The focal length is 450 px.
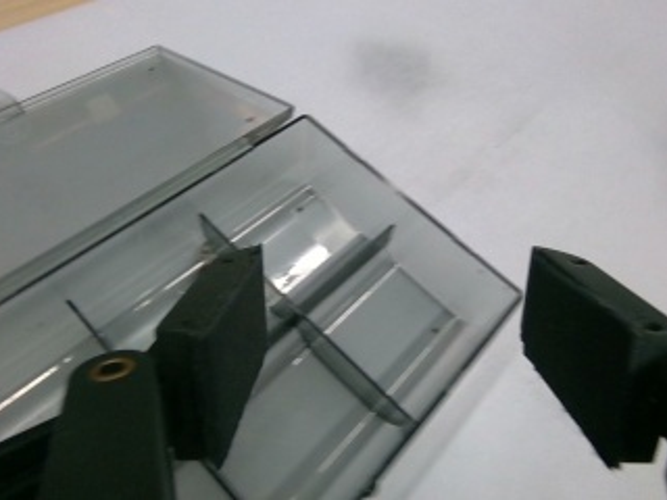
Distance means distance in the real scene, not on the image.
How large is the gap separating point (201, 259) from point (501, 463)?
156 millimetres

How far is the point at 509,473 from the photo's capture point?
0.182 m

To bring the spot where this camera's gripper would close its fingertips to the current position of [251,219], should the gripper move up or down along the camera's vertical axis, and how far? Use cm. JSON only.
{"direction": "up", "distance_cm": 2.2}

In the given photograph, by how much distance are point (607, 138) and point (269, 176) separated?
228mm

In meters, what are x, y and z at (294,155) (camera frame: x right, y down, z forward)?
(-0.018, -0.046, 0.221)

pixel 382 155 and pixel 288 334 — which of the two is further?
pixel 382 155

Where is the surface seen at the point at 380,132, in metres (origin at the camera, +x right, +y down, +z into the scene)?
(0.028, -0.070, 0.267)

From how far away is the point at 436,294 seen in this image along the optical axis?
21.5cm

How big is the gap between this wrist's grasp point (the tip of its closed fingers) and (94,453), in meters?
0.075

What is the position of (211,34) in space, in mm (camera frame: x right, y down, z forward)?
(-77, -137, 289)

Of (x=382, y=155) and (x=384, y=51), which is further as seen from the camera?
(x=384, y=51)

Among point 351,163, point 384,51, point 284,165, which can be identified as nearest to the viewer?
point 351,163

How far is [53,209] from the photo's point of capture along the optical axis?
212 mm

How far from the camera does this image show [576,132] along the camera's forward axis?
0.290m

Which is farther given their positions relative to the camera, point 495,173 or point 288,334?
point 495,173

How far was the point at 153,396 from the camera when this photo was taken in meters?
0.061

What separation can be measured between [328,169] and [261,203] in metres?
0.038

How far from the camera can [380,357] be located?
0.198 metres

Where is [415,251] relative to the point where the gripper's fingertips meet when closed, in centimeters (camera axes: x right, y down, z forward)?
(2.2, -0.7, 9.0)

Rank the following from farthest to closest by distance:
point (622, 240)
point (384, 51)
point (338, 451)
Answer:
1. point (384, 51)
2. point (622, 240)
3. point (338, 451)

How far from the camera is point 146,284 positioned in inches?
7.74

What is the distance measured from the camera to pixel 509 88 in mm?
303

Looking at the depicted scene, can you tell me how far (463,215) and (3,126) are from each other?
0.785ft

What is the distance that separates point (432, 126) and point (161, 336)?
24.0 cm

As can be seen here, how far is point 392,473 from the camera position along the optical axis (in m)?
0.178

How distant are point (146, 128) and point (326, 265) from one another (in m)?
0.120

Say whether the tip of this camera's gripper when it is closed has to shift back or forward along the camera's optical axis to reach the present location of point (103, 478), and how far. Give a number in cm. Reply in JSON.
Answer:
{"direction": "back", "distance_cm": 6.3}
